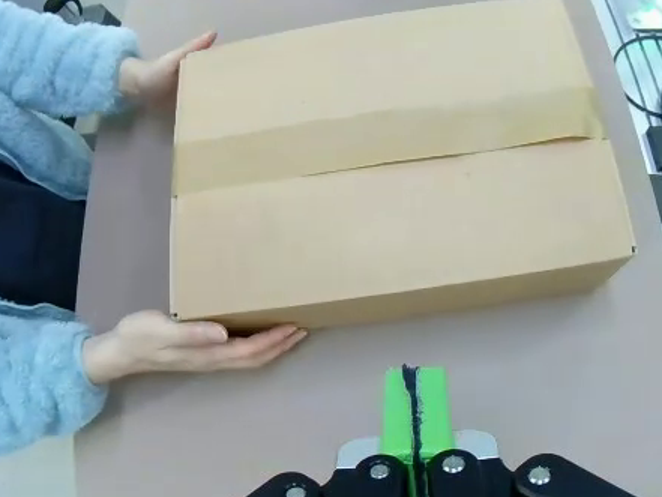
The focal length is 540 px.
Q1. 30 inches — is the spot at x=167, y=340 closer than that to the camera?
A1. yes

Q2. 30 inches — is the spot at x=53, y=45 closer than that to the camera?
A2. yes

Q3. 8 inches — is the spot at x=285, y=189 closer than that to the camera?
A3. no

Q4. 10 inches — is the spot at x=111, y=275 closer than that to the camera?
A4. no

Q5. 9 inches — is the spot at x=17, y=39 closer than that to the camera?
A5. no

Q6. 40 inches — is the spot at x=446, y=368 closer than that to the camera?
A6. yes

Q7. What's the camera depth reading for the spot at x=300, y=138? Round it. Say it as you would aloud.
A7. seventeen inches

